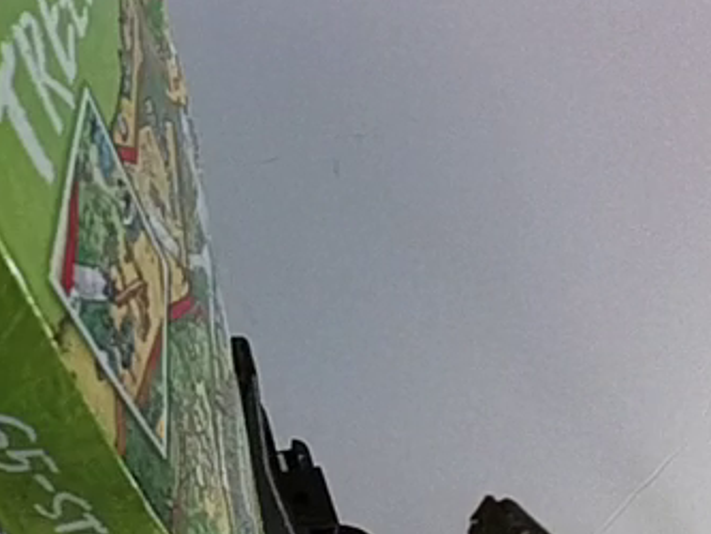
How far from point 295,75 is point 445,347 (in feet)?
0.95

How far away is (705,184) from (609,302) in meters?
0.15

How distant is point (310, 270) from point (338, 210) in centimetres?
6.1

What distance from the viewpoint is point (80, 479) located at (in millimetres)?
75

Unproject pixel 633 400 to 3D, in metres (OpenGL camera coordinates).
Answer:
(0.283, -0.139, -0.702)

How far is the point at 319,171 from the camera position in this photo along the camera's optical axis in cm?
65.6

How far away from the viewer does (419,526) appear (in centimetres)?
72.9

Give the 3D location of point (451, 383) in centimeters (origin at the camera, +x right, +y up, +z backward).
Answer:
(9.4, -11.2, -69.6)

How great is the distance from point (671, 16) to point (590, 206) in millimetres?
198

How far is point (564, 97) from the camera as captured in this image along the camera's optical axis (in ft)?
2.10

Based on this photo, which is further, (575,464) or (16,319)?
(575,464)

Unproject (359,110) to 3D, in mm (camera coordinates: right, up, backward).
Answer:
(5, 141, -645)

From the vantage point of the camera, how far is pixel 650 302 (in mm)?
681

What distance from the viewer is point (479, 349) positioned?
69.0 centimetres

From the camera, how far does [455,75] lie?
2.096 feet

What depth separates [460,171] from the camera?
656 mm

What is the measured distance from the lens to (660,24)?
2.058 feet

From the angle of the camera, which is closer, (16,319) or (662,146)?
(16,319)

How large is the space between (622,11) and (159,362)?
0.64 meters

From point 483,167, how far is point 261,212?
0.682 feet
